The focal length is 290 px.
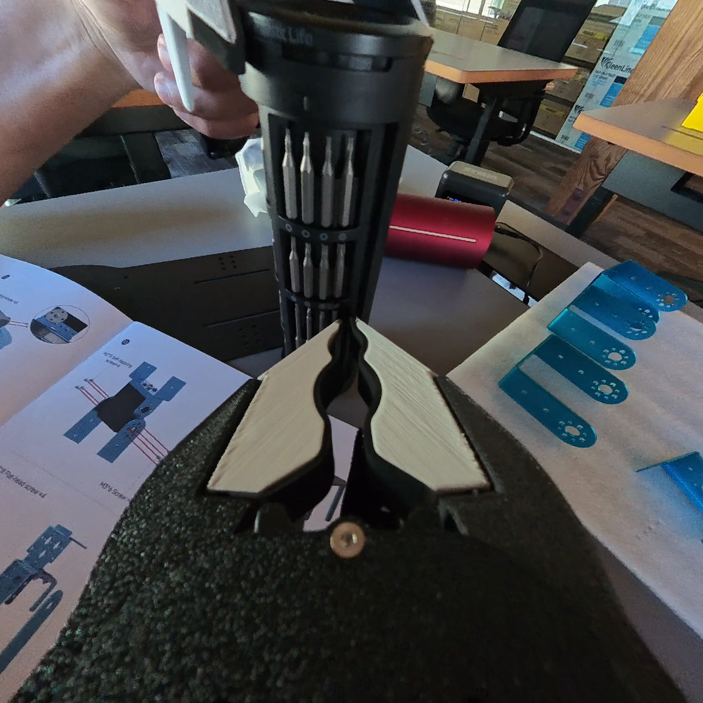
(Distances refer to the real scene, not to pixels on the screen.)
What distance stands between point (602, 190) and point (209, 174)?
4.337 feet

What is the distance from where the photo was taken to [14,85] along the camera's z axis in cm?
17.8

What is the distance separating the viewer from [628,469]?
19.5 cm

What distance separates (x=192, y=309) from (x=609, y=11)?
432.0 centimetres

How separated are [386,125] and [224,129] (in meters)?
0.138

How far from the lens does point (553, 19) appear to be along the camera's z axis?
1577 mm

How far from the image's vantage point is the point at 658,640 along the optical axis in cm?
14.6

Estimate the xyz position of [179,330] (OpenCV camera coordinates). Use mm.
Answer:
(-135, -17, 231)

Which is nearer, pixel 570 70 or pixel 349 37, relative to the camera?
pixel 349 37

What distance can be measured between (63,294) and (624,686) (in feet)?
1.030

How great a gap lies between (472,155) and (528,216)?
1248 millimetres

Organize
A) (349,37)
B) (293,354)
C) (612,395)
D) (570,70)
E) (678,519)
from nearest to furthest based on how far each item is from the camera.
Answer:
(349,37) < (293,354) < (678,519) < (612,395) < (570,70)

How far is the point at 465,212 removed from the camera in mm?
277

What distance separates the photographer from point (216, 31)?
7.1 cm

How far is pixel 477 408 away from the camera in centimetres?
8.4

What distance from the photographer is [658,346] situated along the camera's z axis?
268 mm

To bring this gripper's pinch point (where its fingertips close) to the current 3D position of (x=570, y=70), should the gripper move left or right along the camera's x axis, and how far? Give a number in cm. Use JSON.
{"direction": "right", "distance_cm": 93.5}

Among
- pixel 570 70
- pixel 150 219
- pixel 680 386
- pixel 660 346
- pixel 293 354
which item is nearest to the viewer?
pixel 293 354

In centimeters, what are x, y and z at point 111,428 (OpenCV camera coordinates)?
(-14.5, 4.7, 17.8)

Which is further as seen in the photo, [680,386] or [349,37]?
[680,386]

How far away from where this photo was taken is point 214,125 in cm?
17.5

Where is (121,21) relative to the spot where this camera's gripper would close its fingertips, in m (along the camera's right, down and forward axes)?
(-0.115, -0.151, -0.004)

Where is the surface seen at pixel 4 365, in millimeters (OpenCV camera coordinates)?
(-217, 9, 185)

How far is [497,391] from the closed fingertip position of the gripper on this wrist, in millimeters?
139

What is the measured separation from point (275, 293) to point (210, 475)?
0.714 feet

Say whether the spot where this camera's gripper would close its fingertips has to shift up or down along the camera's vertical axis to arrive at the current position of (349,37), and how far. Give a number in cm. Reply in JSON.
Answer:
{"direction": "up", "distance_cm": 5.9}

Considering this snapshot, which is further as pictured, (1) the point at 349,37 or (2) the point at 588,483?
(2) the point at 588,483
